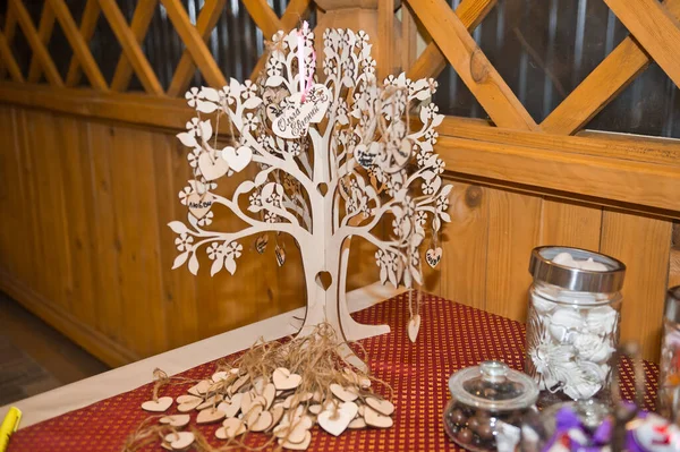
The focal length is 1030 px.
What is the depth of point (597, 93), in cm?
120.4
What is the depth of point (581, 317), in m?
1.045
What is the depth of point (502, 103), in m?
1.295
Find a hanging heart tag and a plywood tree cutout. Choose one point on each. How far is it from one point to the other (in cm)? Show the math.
Hanging heart tag: pixel (302, 112), depth ≈ 113.2 cm
Plywood tree cutout: pixel (319, 168), depth ≈ 118.5 cm
Gap across the image ≈ 6.1 cm
Depth gap = 118.5 - 113.2 = 5.3 cm
Total distance = √(gap across the image² + depth gap²) = √(6.1² + 5.3²) = 8.1 cm
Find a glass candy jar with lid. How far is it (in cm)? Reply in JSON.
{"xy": [572, 322], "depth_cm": 104.5}
